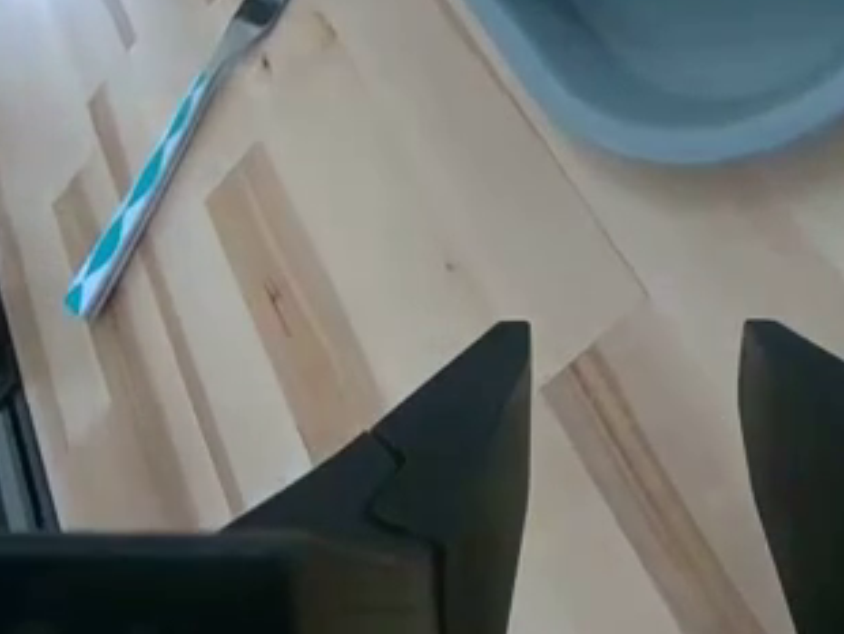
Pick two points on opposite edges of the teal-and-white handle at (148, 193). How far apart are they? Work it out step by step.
Physical size ≈ 12.3 cm
Opposite edges: (75, 314), (219, 77)
Size in the image = √((219 - 75)² + (314 - 77)²) = 277 px
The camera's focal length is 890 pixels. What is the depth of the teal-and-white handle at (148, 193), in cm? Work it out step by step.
Distance from the camera = focal length · physical size / size in the image = 890 · 12.3 / 277 = 39.5 cm
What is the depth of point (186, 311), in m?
0.354
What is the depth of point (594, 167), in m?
0.263
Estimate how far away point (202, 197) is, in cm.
35.9
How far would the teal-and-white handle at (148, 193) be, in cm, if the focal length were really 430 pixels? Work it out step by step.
Distance from the camera = focal length · physical size / size in the image = 430 · 12.3 / 277 = 19.1 cm
